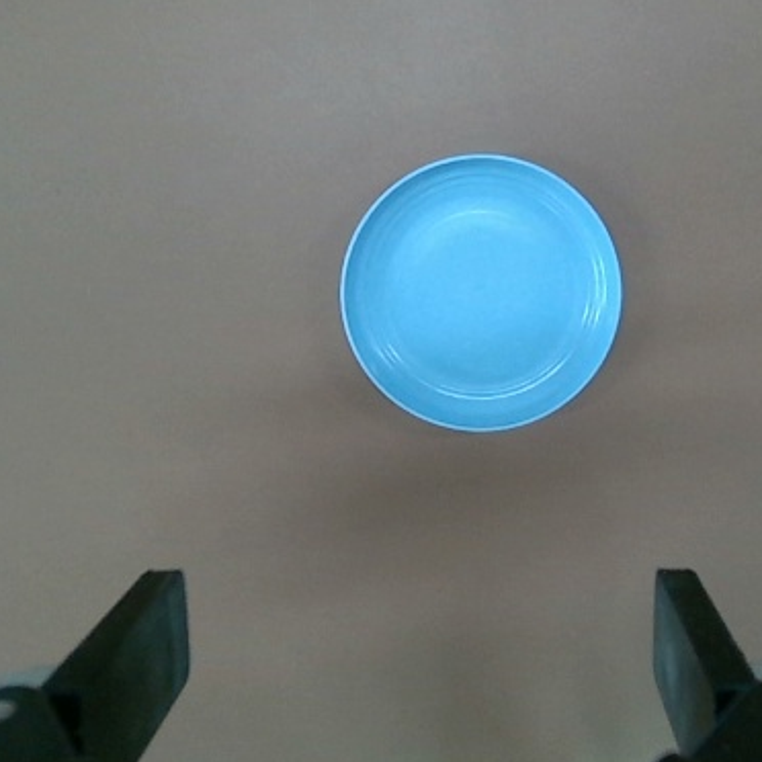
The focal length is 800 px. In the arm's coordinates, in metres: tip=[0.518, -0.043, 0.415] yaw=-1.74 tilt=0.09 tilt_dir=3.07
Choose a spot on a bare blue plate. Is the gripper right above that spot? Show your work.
Bare blue plate: at (482, 293)
Going straight down, the gripper lands at: (454, 272)
Error right in the picture ≈ 0.020 m
Error up in the picture ≈ -0.016 m
Picture right, in the arm's axes = (cos(yaw), sin(yaw)) = (cos(-1.74), sin(-1.74)) = (-0.168, -0.986)
Picture up, in the arm's axes = (-sin(yaw), cos(yaw)) = (0.986, -0.168)
Move = error right · picture right + error up · picture up = 0.020 · (-0.168, -0.986) + (-0.016) · (0.986, -0.168) = (-0.019, -0.017) m
Goal = tip + move = (0.518, -0.043) + (-0.019, -0.017) = (0.499, -0.060) m
Length of the move = √((-0.019)² + (-0.017)²) = 0.025 m
Lined up (within 0.02 m)? 0.025 ≥ 0.02, so no
